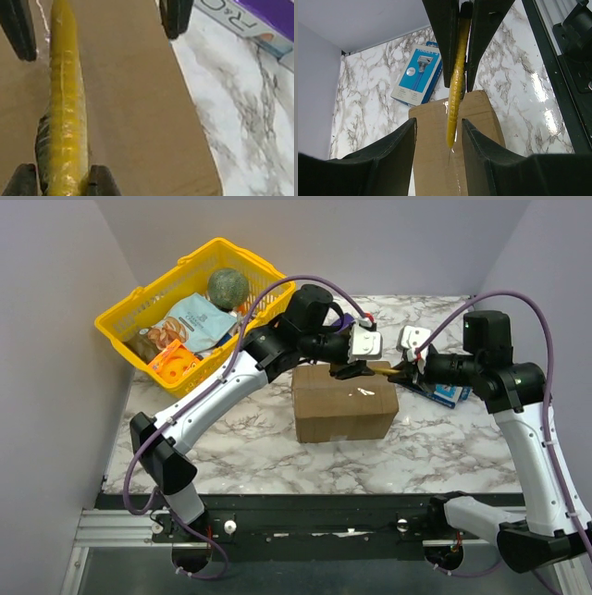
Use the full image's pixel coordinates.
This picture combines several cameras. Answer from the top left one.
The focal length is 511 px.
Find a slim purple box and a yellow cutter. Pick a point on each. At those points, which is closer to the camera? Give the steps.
Slim purple box: pixel (273, 19), depth ≈ 50.6 cm
Yellow cutter: pixel (63, 96), depth ≈ 13.5 cm
Compare the depths: 13.5 < 50.6
Answer: yellow cutter
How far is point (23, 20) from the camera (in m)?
0.128
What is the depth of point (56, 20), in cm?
15.1
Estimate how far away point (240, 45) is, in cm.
54.9
